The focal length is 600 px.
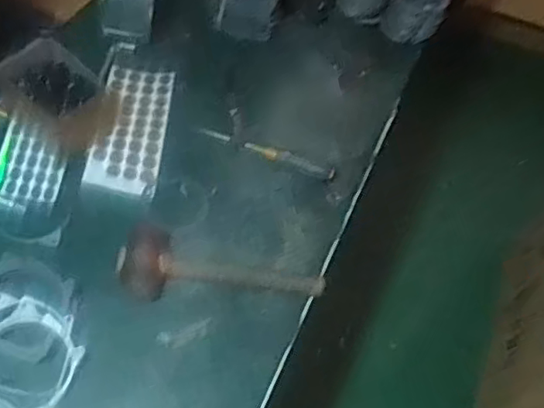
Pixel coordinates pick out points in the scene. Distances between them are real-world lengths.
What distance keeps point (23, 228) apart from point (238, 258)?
0.303 meters

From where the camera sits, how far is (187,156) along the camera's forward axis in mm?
933

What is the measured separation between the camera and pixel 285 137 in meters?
0.994

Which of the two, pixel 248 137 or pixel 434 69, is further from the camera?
pixel 434 69

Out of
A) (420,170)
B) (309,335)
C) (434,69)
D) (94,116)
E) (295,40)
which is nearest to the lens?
(94,116)

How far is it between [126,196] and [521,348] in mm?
1026

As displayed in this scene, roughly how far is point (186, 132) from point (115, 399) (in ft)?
1.417

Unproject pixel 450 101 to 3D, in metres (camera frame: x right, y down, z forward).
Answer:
(0.621, -0.351, 2.217)

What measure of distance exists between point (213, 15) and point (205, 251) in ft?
1.441

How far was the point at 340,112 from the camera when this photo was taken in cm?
105.0

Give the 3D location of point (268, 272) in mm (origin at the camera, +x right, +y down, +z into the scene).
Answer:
(-5, 97, 845)

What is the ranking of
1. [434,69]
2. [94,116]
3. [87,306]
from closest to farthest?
[87,306]
[94,116]
[434,69]

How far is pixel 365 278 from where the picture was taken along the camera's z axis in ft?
5.356

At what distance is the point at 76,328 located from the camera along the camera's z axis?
736 millimetres

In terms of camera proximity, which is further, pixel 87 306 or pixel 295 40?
pixel 295 40

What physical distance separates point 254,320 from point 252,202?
0.603 ft

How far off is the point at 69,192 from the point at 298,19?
1.830 feet

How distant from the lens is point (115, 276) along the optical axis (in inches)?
31.15

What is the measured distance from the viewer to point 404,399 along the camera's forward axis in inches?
60.89

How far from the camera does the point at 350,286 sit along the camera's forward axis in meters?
1.627

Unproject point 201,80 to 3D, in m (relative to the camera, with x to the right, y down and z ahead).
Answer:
(-0.118, -0.203, 1.020)

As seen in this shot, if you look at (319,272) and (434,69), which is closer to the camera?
(319,272)

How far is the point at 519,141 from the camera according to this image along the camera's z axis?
222.1cm
